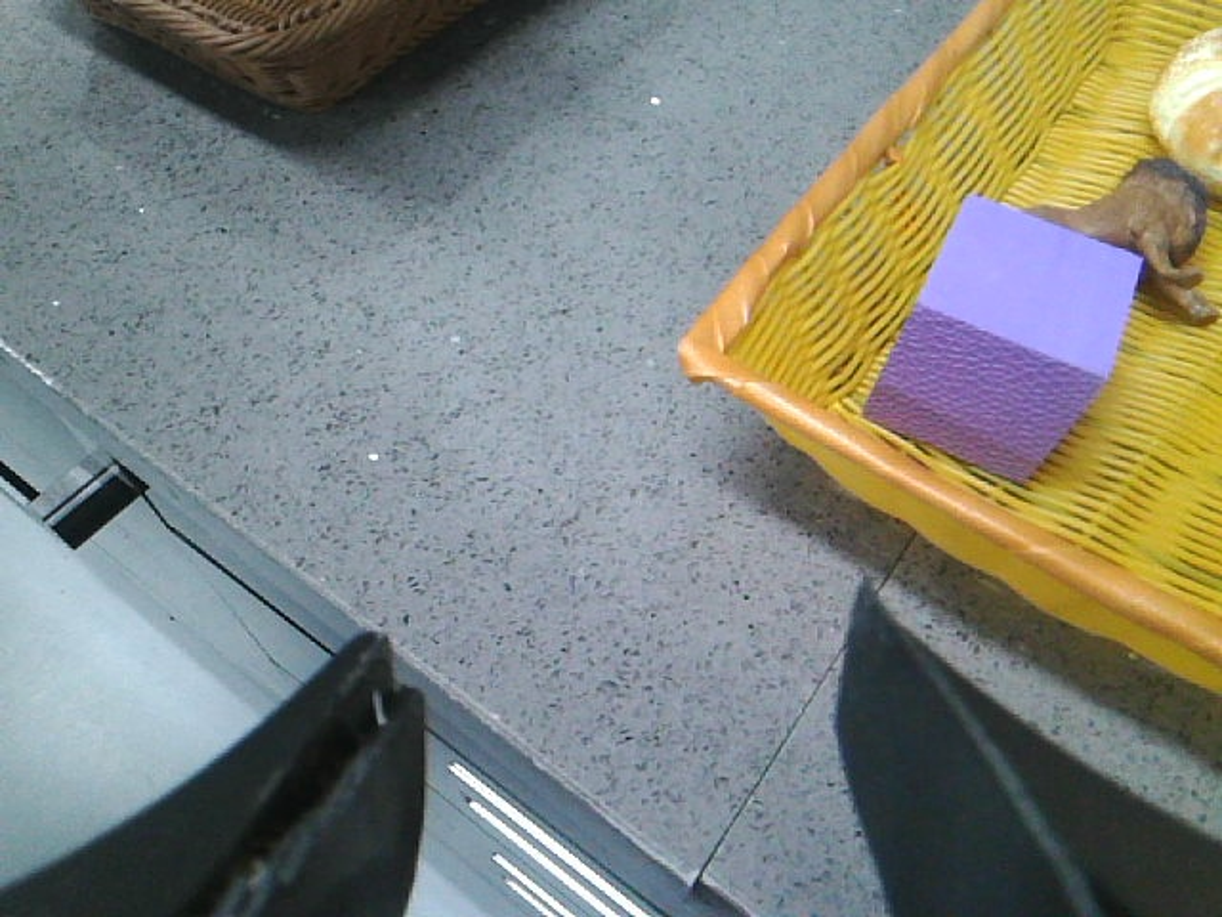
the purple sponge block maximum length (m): 0.081
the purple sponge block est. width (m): 0.057
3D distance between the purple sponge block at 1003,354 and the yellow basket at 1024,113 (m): 0.194
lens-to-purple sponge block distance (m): 0.289
